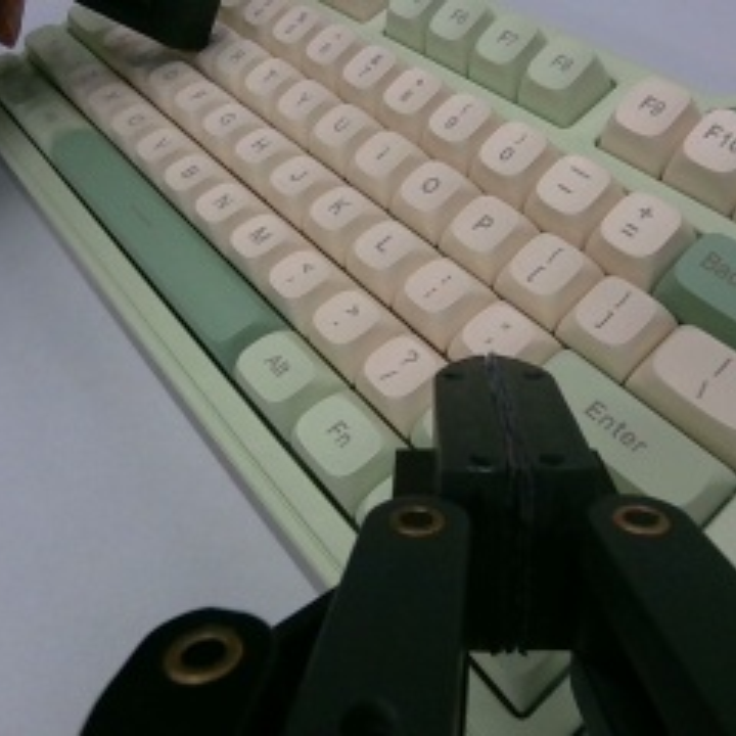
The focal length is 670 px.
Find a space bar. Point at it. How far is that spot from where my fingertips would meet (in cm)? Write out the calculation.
Where the fingertips would meet: pixel (480, 406), depth ≈ 11.2 cm
Space bar: pixel (228, 314), depth ≈ 15.7 cm
Ahead = object depth − fingertip depth = 15.7 − 11.2 = 4.5 cm
Right of the fingertips ≈ -5.6 cm
Down from the fingertips ≈ -1.9 cm
Straight-line distance = √(ahead² + right² + down²) = √(4.5² + (-5.6)² + (-1.9)²) = 7.4 cm
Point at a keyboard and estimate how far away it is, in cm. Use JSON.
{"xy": [381, 191], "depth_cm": 16.9}
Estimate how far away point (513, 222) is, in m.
0.150
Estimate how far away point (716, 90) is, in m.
0.205
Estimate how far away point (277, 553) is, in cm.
15.3
